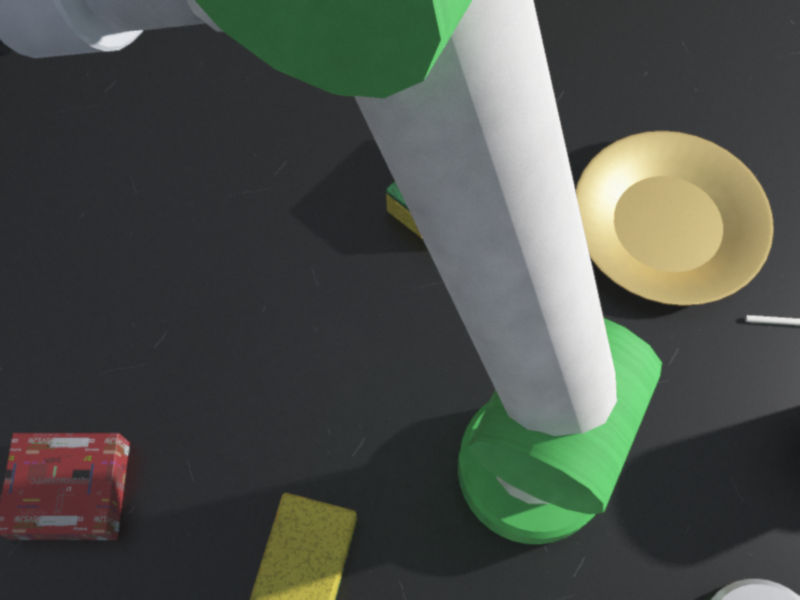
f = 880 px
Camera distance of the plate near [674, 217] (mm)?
around 750 millimeters
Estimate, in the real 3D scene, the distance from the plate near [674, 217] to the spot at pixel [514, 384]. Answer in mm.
around 384 millimeters
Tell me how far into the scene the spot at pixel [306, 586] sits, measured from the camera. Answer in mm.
around 613 millimeters
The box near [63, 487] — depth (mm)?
around 637 millimeters
